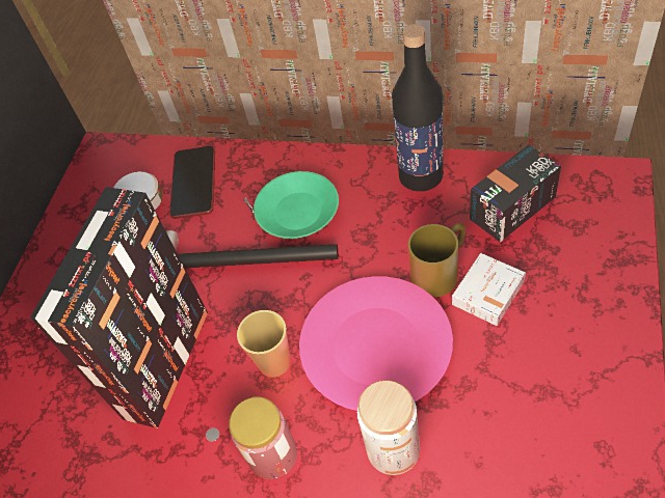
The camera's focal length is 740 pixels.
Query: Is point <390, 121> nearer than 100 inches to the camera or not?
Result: yes
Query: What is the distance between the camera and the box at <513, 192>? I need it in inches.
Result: 44.0 inches
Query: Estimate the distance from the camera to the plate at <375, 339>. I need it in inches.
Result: 42.7 inches
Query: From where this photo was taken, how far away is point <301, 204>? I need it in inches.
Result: 49.4 inches
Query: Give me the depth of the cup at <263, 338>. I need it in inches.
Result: 42.3 inches
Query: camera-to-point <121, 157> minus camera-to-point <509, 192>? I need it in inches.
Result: 10.6 inches
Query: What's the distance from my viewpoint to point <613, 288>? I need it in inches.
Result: 42.8 inches
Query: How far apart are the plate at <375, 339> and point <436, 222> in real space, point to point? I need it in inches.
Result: 9.3 inches
